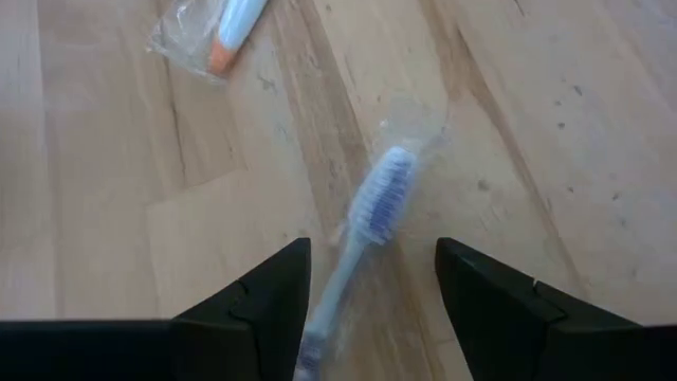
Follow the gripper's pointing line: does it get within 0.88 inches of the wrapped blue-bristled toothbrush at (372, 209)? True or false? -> true
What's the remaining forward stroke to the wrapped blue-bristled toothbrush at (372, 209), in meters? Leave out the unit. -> 0.010
